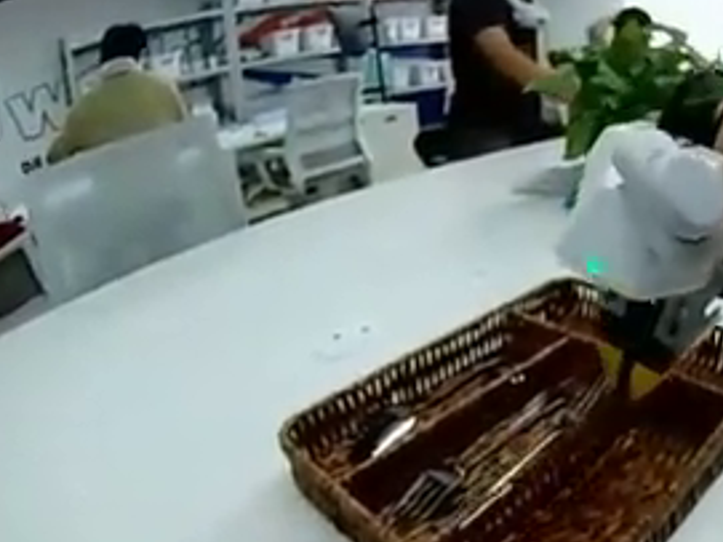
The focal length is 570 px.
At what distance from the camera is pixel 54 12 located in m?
4.253

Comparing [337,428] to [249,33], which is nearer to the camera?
[337,428]

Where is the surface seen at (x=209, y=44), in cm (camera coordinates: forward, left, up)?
(491.4, 149.5, 215.6)

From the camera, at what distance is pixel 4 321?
60.15 inches

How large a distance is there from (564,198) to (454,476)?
0.771m

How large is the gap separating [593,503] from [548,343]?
0.178 metres

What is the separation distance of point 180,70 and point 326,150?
279.7 centimetres

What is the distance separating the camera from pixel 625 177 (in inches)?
8.24

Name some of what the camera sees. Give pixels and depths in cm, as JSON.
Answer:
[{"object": "white table", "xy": [230, 508], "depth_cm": 40.8}, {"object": "potted plant", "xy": [644, 68], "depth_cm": 76.9}, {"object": "tray", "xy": [540, 481], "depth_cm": 34.4}]

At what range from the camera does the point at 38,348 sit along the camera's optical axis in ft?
2.666

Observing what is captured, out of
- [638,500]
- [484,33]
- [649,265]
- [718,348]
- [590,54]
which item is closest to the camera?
[649,265]

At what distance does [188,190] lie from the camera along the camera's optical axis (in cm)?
117.8

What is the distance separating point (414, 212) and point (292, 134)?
6.169ft

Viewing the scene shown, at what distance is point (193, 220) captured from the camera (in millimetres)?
1183

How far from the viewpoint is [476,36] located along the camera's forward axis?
1472 mm

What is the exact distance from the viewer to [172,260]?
1077 mm

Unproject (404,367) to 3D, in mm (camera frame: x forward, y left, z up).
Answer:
(481, -37, -83)

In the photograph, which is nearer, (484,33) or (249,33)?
(484,33)
